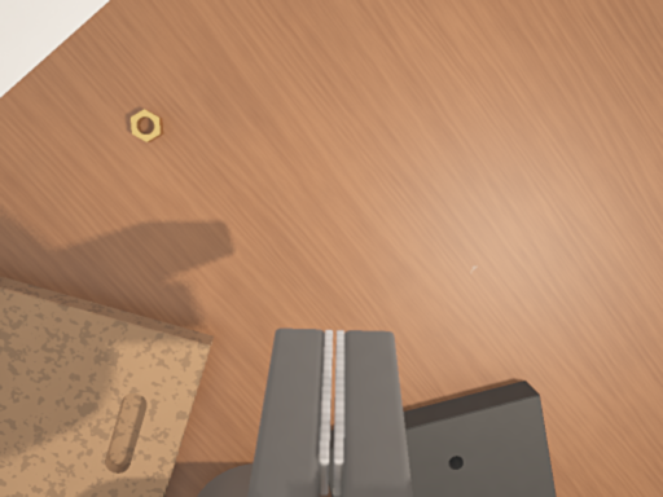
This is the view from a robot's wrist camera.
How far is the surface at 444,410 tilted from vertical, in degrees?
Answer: 0 deg.
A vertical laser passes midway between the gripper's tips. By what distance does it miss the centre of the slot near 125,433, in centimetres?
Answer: 9.5 cm.
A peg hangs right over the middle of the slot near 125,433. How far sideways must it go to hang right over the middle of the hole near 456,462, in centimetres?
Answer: 13.0 cm.
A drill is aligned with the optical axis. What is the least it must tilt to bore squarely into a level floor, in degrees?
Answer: 12 deg.
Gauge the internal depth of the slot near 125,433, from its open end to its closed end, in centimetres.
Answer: 0.5 cm.
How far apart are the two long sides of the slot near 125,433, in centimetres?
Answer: 1.0 cm.
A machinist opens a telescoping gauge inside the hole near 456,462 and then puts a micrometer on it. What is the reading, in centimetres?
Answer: 0.6 cm.
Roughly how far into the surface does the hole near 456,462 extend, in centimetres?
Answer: 0.7 cm.
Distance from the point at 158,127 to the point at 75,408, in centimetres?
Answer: 10.9 cm.
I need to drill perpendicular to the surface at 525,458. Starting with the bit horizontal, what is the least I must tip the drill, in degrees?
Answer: 90 deg.
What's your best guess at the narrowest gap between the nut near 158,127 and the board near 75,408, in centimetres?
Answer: 6.5 cm.
